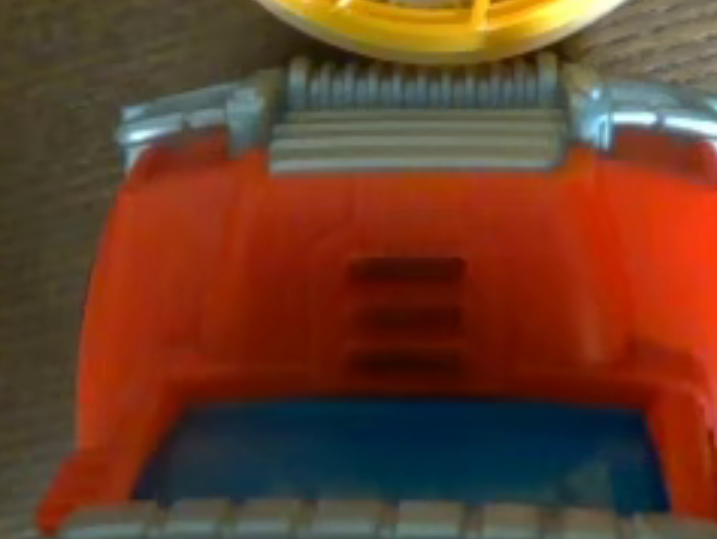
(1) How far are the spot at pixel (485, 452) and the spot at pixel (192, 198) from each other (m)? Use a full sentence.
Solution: The segment joining the spot at pixel (485, 452) and the spot at pixel (192, 198) has a length of 0.032m.
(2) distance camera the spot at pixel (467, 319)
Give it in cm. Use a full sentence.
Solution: In camera coordinates, the spot at pixel (467, 319) has a depth of 7.6cm.
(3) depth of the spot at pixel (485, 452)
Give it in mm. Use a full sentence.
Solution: From the lens, the spot at pixel (485, 452) is about 73mm away.
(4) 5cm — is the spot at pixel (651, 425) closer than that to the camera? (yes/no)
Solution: no
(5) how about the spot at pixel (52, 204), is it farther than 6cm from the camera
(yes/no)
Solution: yes
